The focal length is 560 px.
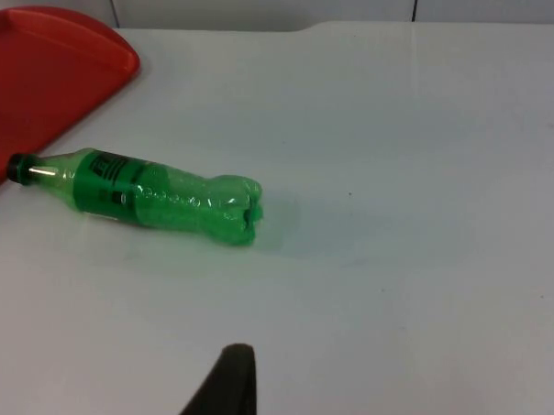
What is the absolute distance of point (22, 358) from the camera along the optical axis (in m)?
0.427

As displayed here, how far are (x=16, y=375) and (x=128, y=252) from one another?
13.1 cm

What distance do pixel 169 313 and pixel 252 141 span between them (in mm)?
217

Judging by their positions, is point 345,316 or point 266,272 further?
point 266,272

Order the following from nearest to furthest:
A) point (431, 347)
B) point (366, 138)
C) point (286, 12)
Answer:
point (431, 347) < point (366, 138) < point (286, 12)

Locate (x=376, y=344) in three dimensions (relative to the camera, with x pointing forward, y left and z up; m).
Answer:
(0.420, -0.075, -0.104)

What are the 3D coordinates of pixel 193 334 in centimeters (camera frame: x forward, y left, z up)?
(43.3, 6.5, -10.0)

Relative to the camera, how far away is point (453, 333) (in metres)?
0.423

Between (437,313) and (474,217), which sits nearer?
(437,313)

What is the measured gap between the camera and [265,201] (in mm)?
527

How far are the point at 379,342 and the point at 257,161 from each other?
0.749 ft

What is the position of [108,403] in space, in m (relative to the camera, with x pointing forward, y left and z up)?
(0.399, 0.120, -0.141)

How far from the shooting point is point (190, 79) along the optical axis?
66.7 centimetres

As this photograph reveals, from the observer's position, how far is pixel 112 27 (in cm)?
78.2

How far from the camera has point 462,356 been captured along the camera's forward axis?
1.348ft

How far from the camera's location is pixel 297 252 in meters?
0.484

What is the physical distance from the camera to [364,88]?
0.639 meters

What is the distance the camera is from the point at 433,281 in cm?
45.7

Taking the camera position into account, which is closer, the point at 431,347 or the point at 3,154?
the point at 431,347

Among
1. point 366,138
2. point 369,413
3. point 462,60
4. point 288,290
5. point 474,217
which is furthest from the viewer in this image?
point 462,60

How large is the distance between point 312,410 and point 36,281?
258mm

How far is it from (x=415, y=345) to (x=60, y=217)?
33.7 centimetres

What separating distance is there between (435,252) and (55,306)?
319mm
